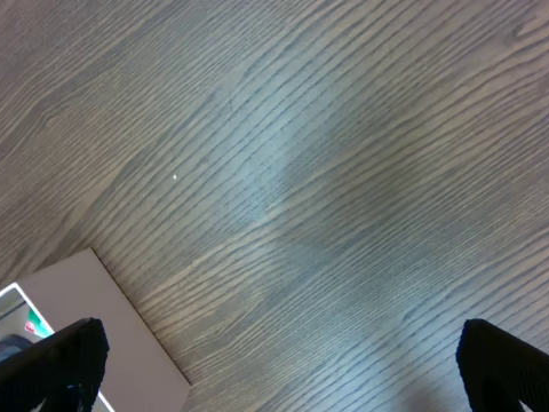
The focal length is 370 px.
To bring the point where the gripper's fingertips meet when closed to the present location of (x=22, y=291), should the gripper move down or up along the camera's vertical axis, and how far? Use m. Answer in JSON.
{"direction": "down", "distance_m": 0.033}

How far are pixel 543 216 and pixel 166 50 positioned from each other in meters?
0.385

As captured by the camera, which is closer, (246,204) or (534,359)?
(534,359)

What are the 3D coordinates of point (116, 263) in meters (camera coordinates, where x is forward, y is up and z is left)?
(0.391, -0.061, 0.167)

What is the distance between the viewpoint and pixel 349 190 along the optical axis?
1.159ft

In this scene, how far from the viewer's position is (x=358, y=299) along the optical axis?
0.370 m

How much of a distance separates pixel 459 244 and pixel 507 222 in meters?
0.047

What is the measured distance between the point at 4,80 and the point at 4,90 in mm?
10

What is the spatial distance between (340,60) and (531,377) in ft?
1.026

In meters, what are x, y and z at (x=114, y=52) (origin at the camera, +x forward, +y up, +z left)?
(0.354, 0.148, 0.153)

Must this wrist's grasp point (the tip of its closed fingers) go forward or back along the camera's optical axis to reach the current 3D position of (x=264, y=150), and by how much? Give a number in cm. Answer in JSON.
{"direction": "forward", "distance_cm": 26.0}

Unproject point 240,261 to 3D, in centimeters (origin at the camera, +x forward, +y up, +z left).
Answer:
(37.6, -5.6, 3.4)

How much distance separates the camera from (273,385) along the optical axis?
39.5cm

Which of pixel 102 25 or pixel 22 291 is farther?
pixel 102 25

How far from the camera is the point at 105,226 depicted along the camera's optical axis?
38.5 centimetres

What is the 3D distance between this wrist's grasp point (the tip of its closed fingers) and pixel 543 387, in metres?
0.056

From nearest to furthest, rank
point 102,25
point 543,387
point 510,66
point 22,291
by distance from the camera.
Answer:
1. point 543,387
2. point 22,291
3. point 510,66
4. point 102,25

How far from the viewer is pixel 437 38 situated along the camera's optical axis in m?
0.323

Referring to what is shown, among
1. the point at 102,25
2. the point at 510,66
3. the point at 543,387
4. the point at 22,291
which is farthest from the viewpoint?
the point at 102,25

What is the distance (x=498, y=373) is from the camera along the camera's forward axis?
7.8 centimetres

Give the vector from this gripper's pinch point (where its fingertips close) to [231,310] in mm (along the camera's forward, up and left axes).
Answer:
(291, -74, 45)

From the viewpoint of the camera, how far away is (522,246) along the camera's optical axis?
0.345 m

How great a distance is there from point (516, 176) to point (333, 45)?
0.206m

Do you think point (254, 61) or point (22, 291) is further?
point (254, 61)

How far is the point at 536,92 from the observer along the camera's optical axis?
32.1cm

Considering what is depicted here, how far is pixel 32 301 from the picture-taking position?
29.5 centimetres

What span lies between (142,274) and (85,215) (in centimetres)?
8.5
